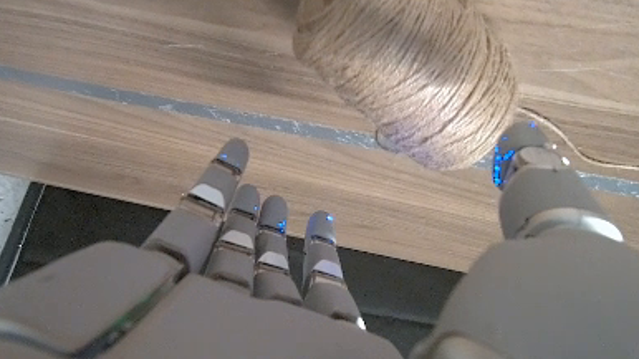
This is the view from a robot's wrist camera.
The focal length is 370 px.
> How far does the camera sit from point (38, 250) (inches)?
The camera is 21.9 inches from point (38, 250).
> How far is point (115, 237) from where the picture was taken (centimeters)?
It's 56.0 centimeters away.
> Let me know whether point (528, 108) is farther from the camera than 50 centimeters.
nope
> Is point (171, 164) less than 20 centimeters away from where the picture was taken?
nope
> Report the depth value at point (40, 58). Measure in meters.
0.308 meters, roughly.
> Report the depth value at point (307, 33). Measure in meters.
I'd say 0.163 meters.
